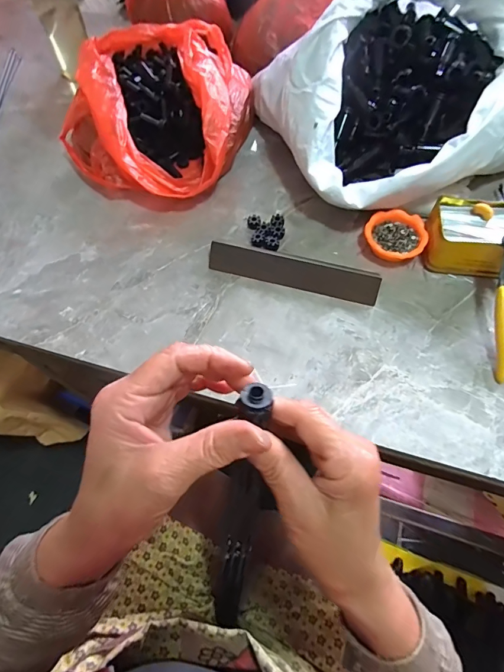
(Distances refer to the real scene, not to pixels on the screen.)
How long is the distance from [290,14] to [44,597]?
82.5 cm

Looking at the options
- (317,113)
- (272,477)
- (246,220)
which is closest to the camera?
(272,477)

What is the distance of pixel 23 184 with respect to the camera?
1.928ft

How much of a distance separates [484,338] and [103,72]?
0.639 metres

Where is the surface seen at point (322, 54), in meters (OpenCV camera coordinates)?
(0.091, -0.362, 0.482)

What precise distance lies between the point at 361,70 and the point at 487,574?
3.934 feet

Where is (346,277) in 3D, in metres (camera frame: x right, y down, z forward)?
(0.117, -0.073, 0.478)

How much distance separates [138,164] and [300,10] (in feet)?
1.360

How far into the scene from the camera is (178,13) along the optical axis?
0.663 meters

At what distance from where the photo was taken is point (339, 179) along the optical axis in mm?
487

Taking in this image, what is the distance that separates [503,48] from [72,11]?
0.680m

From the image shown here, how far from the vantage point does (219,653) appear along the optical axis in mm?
402

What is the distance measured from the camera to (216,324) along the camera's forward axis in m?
0.472

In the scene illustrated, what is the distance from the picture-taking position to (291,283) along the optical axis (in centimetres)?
49.6

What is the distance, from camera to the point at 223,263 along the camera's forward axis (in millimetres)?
506

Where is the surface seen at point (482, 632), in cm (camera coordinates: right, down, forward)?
(52.5, 67.3, 91.7)

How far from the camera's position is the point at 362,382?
43.7 cm

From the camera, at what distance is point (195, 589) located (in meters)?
0.497

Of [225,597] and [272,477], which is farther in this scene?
[225,597]

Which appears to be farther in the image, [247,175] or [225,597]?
[247,175]

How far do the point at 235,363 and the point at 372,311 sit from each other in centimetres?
29.6

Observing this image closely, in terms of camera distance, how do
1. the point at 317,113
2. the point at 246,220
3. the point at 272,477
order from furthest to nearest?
1. the point at 246,220
2. the point at 317,113
3. the point at 272,477

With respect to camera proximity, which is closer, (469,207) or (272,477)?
(272,477)
